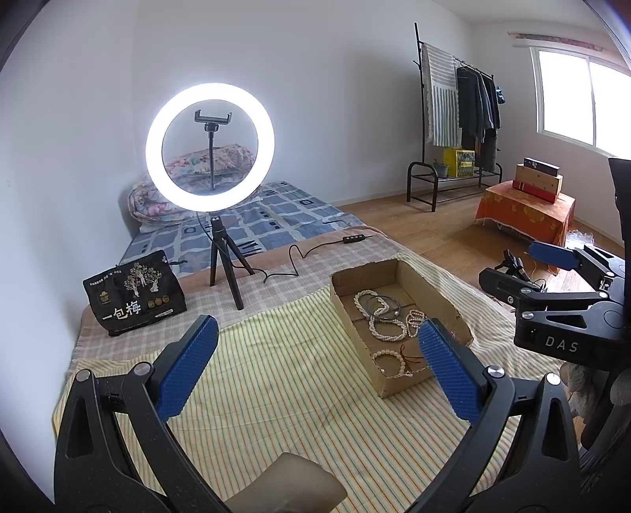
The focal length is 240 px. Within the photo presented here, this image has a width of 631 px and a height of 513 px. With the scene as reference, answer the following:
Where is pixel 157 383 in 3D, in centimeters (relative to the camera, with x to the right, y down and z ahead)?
(-5.4, 4.6, 6.0)

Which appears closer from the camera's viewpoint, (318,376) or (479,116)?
(318,376)

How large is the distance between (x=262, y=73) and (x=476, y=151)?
215.6 cm

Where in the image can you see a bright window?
[584,107]

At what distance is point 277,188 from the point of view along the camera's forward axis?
153.4cm

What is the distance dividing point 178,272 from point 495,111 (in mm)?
2823

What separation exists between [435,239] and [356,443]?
1.41 m

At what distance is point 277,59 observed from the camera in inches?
53.13

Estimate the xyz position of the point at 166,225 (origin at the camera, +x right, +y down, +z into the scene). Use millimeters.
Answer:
(-759, -119, 1063)

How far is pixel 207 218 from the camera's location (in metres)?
1.13

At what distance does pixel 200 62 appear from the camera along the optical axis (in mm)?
1145

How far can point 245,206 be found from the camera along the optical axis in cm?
121.7

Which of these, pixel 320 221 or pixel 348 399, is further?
pixel 320 221

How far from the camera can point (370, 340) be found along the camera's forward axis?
395 millimetres

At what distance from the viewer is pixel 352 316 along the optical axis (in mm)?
446

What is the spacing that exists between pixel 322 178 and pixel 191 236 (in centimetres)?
125.5

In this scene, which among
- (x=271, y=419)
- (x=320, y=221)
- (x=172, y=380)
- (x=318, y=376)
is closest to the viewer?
(x=172, y=380)

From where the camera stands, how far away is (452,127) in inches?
69.42
